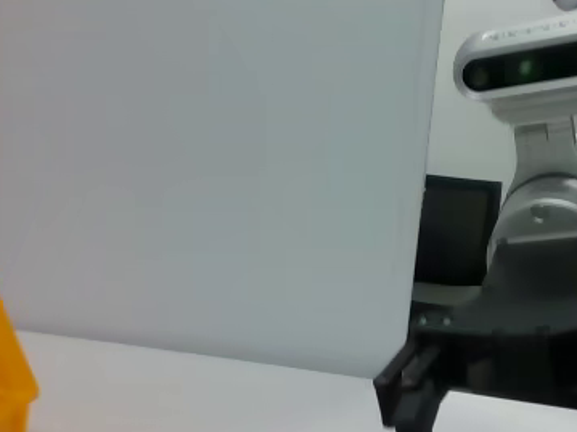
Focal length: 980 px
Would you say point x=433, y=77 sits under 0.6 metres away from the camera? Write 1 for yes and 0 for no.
0
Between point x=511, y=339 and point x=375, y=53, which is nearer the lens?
Point x=511, y=339
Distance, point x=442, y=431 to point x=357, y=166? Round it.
About 0.23 metres
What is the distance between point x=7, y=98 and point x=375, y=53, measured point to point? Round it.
About 0.33 metres
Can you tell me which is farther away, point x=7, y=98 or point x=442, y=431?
Point x=7, y=98
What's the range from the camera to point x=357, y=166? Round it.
About 0.83 metres
